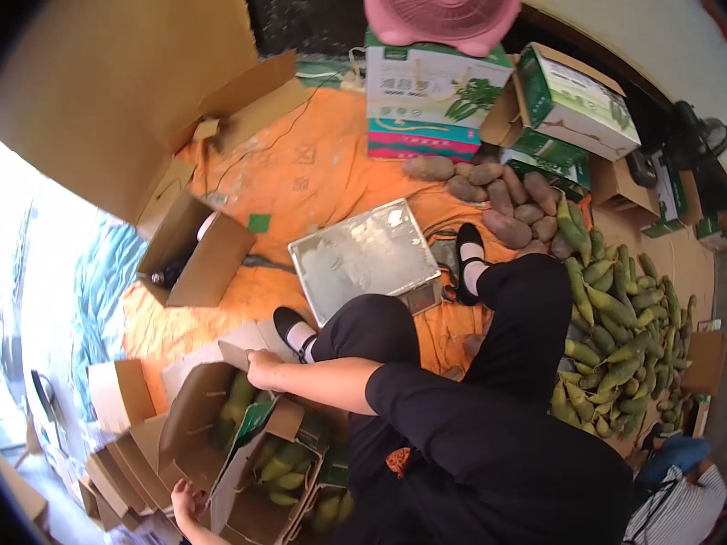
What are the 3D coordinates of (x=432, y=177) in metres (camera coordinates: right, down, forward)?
(0.207, -0.287, 0.792)

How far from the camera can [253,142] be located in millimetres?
887

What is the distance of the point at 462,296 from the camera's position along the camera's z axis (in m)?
0.748

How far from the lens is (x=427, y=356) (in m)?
0.756

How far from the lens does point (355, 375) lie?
0.302 metres

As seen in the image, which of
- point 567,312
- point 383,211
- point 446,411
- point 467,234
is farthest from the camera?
point 467,234

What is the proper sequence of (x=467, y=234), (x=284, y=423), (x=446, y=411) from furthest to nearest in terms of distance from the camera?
(x=467, y=234) → (x=284, y=423) → (x=446, y=411)

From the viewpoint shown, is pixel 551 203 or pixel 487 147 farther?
pixel 487 147

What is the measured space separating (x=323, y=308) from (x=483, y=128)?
709 mm

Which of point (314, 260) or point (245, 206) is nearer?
point (314, 260)

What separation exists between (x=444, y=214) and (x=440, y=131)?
0.256 meters

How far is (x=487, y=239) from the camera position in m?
0.809

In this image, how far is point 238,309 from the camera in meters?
0.779

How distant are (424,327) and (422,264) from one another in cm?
19.4

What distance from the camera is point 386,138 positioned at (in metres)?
0.754

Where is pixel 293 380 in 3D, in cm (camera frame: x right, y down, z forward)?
(-9.9, 15.0, 36.1)

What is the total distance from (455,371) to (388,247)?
413mm

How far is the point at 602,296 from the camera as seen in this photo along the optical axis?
2.141 feet

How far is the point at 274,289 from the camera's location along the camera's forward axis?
2.539ft

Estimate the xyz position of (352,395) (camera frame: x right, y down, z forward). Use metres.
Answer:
(-0.014, 0.141, 0.298)

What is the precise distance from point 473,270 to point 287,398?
0.561 meters

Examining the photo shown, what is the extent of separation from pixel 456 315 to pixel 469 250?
19.1cm
